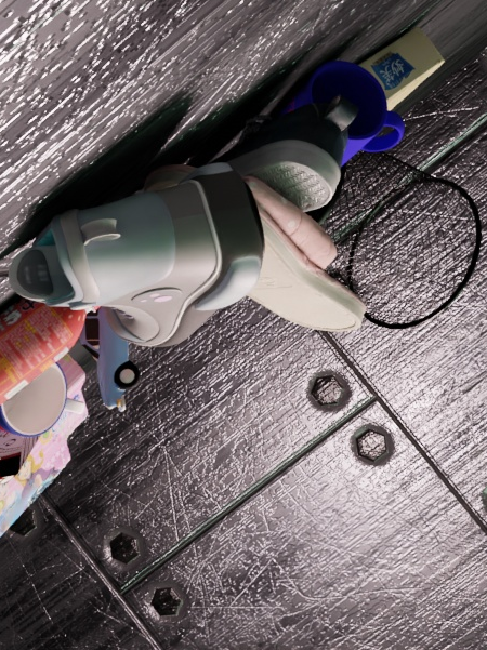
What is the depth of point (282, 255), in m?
0.808
